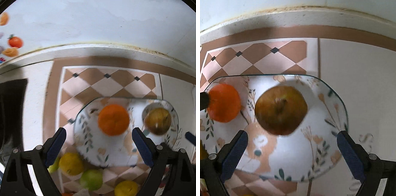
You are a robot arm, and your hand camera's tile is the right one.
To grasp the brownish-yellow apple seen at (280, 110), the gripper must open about 54 mm.
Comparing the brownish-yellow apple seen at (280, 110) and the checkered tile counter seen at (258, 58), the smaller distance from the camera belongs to the brownish-yellow apple.
